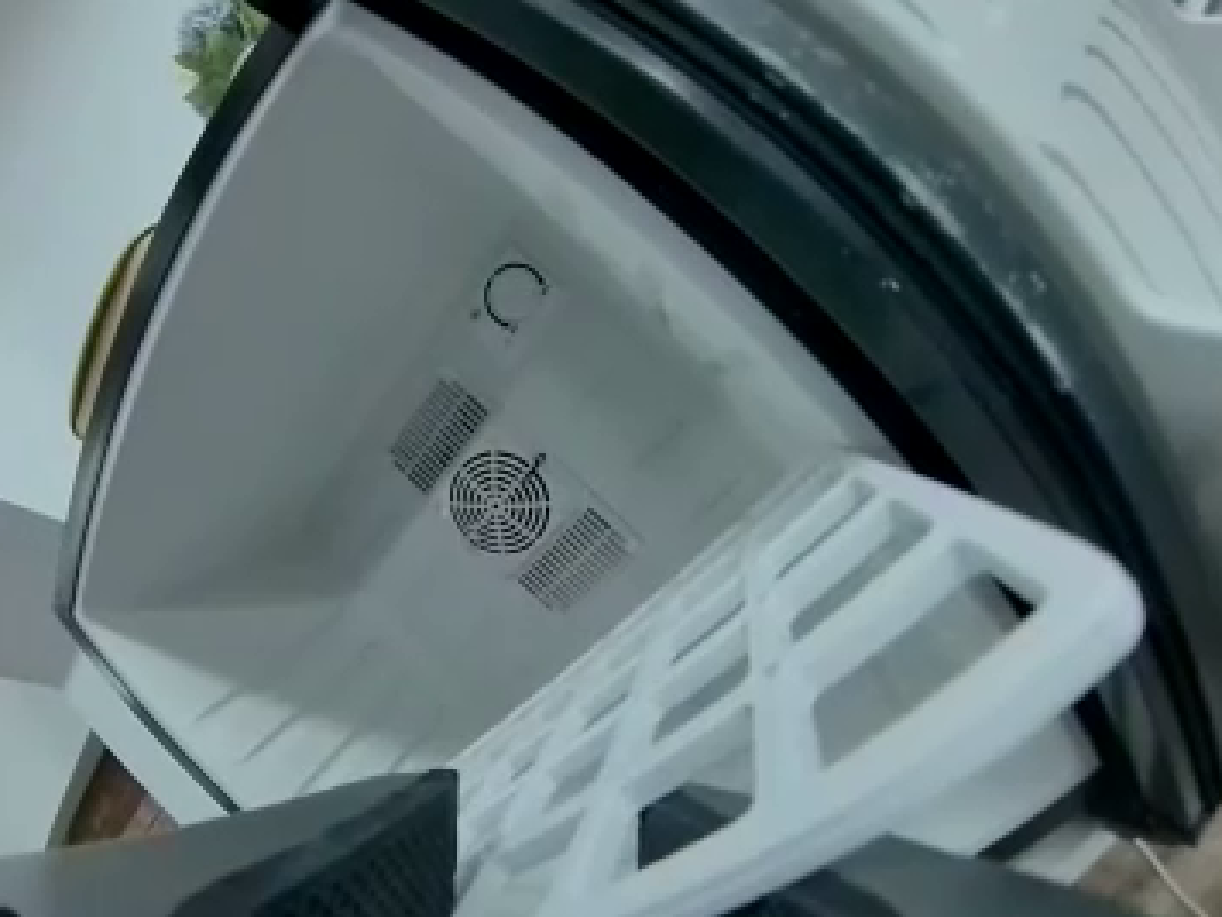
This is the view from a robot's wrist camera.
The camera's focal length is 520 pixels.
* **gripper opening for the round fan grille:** 7.7 cm.
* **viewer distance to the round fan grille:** 38.0 cm.
